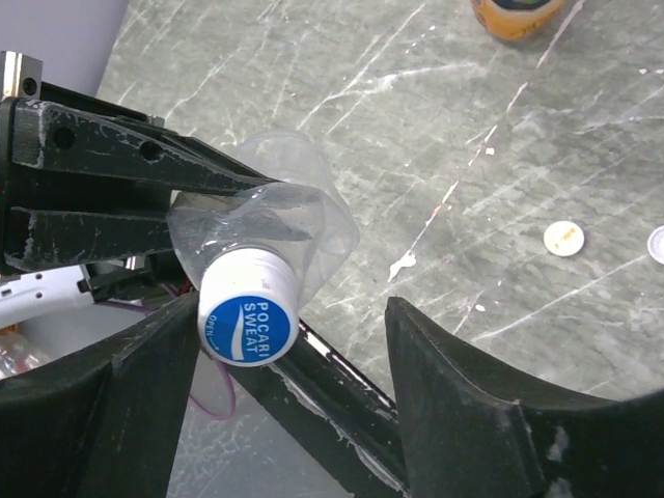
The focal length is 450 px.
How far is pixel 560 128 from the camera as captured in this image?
0.383 m

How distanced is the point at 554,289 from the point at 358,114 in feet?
0.809

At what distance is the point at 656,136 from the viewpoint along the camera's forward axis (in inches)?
13.99

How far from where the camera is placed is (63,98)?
16.8 centimetres

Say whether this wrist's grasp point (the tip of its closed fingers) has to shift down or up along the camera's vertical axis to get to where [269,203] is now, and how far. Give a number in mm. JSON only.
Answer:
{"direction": "up", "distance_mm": 35}

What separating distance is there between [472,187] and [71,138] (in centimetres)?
34.7

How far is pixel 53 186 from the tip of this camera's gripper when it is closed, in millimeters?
97

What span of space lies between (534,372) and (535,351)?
2.0cm

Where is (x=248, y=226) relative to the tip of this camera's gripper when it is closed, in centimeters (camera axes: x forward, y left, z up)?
(1.1, 1.7, 2.6)

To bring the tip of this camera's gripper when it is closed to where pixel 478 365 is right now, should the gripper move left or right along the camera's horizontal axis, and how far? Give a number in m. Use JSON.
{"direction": "right", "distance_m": 0.041}

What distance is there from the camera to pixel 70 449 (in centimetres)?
6.4

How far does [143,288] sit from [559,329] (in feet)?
1.351

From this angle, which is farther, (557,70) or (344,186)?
(344,186)

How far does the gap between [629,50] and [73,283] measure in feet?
1.710

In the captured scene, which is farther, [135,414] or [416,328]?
[416,328]

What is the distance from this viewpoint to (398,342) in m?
0.116

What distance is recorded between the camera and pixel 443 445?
0.255 ft

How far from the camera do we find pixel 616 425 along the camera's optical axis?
0.129 ft

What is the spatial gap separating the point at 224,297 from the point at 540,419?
0.093m

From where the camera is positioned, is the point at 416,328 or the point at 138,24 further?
the point at 138,24

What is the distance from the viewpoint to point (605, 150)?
0.370m

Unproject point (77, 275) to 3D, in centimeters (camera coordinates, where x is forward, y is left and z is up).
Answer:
(42.5, 24.9, -2.6)

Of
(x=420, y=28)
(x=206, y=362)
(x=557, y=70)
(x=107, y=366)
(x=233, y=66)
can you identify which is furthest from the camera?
(x=206, y=362)

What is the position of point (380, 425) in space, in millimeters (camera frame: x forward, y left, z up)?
(476, -50, -186)

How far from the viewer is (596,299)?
15.03 inches

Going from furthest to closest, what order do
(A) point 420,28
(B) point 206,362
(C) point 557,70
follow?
(B) point 206,362 → (A) point 420,28 → (C) point 557,70

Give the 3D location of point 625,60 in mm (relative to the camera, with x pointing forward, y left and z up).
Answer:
(360, -229, 147)
